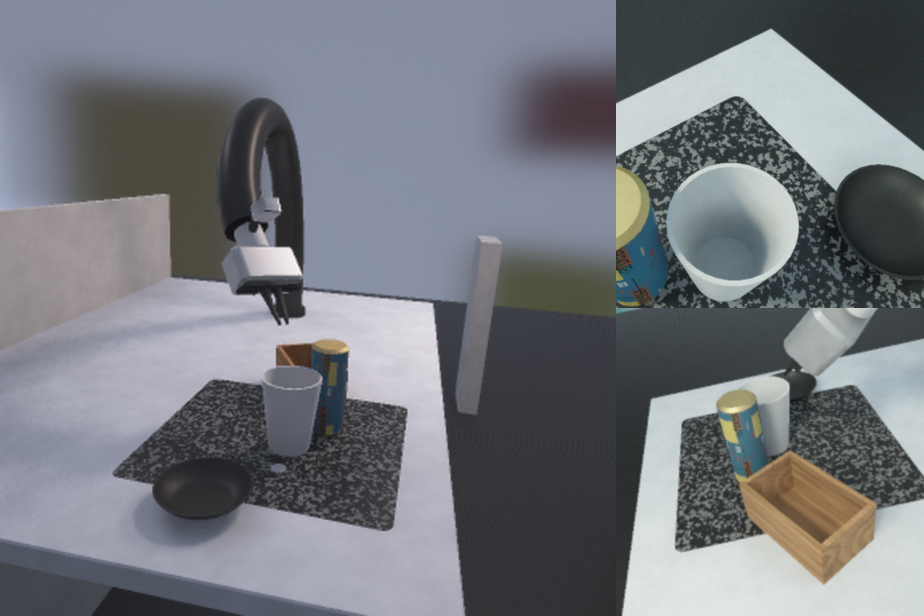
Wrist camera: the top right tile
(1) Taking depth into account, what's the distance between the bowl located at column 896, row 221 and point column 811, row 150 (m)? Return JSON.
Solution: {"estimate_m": 0.110}
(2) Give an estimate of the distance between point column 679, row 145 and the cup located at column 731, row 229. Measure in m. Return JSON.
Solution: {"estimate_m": 0.116}
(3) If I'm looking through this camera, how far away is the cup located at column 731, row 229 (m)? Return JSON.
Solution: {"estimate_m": 0.298}
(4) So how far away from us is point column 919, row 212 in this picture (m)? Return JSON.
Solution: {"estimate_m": 0.356}
